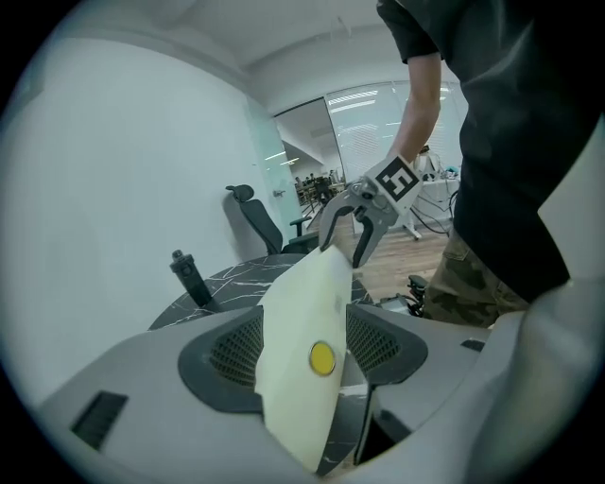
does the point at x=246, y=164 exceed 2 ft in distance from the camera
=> Yes
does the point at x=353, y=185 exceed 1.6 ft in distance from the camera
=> No
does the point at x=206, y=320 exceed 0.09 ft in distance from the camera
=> Yes
